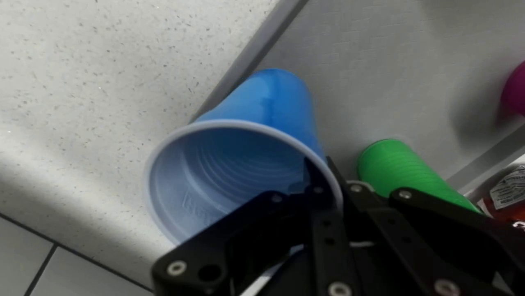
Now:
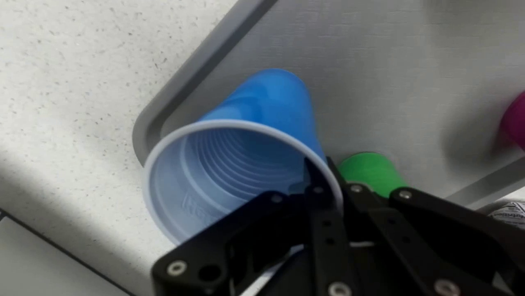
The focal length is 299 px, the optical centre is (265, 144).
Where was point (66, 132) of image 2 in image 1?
[111, 161]
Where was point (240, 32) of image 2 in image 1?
[264, 51]
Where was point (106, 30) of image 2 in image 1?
[144, 65]
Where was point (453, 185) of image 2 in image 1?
[465, 158]
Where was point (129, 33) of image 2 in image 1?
[164, 65]
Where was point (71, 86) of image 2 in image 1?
[115, 119]
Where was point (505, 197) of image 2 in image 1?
[514, 162]
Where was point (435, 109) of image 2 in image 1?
[442, 93]
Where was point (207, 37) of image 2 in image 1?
[237, 59]
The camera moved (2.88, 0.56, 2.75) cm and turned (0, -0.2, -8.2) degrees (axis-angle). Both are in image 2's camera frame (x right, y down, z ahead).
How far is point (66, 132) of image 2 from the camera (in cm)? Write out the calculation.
Match in image 1: (111, 161)
Lens distortion: small
Corrected for the turn = (111, 161) rotated by (0, 0.2, 8.2) degrees = (111, 139)
Disparity in x = 111 - 66 = 45 px
Pixels from centre = 111 - 265 = -154 px
Depth = (focal length * move right - pixels from centre * move ahead) / disparity = (299 * 2.88 - (-154) * 2.75) / 45 = (861.12 - (-423.5)) / 45 = 1284.62 / 45 = 28.5 cm
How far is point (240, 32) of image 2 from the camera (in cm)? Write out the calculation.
Match in image 1: (264, 51)
Lens distortion: small
Corrected for the turn = (264, 51) rotated by (0, 0.2, 8.2) degrees = (278, 52)
Disparity in x = 278 - 240 = 38 px
Pixels from centre = 278 - 265 = 13 px
Depth = (focal length * move right - pixels from centre * move ahead) / disparity = (299 * 2.88 - 13 * 2.75) / 38 = (861.12 - 35.75) / 38 = 825.37 / 38 = 21.7 cm
